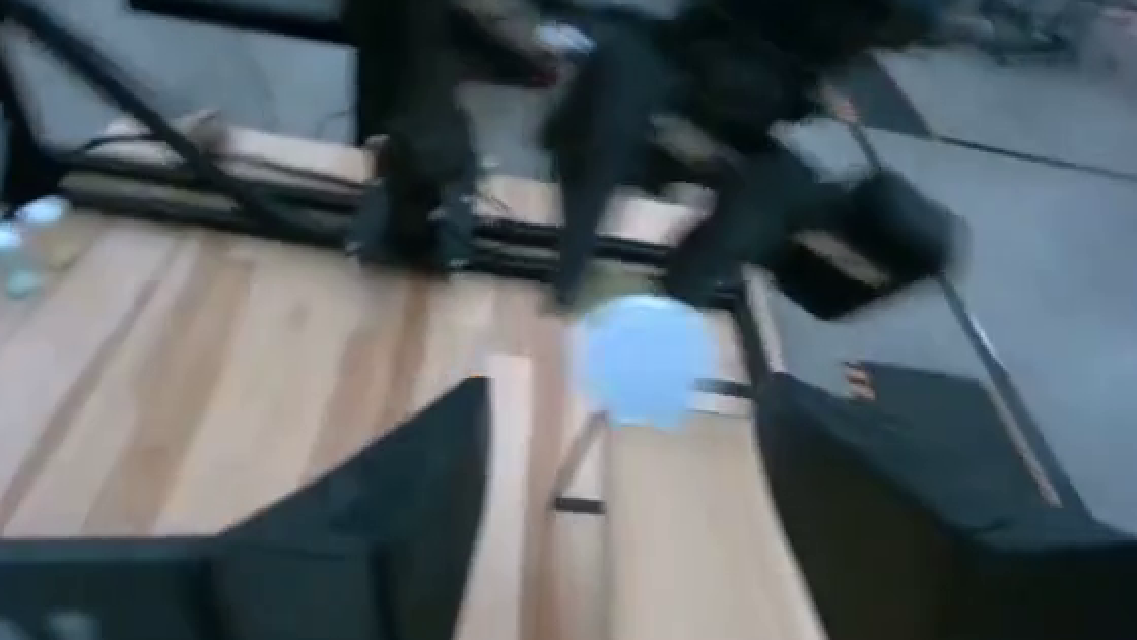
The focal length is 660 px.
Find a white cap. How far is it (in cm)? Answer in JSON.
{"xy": [644, 356], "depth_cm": 13.7}
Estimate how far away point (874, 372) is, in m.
1.977
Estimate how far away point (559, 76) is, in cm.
21.4
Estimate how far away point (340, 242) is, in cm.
67.7
